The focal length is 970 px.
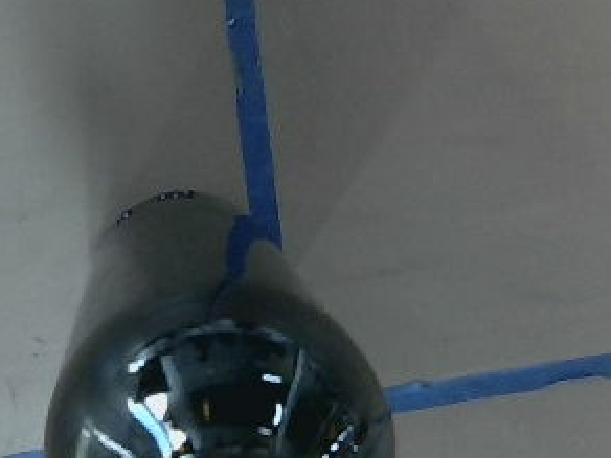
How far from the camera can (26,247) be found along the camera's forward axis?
1.076ft

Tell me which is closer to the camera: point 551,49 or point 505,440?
point 551,49

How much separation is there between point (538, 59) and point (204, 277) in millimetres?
186

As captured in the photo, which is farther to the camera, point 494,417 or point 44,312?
point 494,417

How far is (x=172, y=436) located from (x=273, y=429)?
1.8 centimetres

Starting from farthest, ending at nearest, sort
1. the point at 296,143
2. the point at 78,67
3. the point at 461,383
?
the point at 461,383, the point at 296,143, the point at 78,67

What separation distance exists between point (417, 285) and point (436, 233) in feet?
0.066

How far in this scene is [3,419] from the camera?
0.338 meters

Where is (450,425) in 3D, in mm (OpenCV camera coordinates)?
(54, 74, 375)

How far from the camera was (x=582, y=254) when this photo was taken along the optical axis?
37.1 cm

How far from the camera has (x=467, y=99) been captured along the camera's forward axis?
0.350 meters

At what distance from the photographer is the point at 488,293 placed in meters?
0.367

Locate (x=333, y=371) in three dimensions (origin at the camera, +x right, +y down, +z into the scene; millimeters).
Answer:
(5, 28, 192)

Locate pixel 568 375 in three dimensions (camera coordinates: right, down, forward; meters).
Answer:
(0.098, 0.055, 0.380)

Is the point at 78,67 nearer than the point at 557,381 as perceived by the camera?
Yes

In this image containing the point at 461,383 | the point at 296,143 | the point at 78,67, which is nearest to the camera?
the point at 78,67

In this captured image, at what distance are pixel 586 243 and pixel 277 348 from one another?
213mm

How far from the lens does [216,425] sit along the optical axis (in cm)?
17.4

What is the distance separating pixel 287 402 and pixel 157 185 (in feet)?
0.549

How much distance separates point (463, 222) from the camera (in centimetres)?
35.9

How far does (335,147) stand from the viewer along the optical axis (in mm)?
344

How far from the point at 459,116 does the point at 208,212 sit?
0.097m

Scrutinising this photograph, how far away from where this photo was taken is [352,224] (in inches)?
13.82
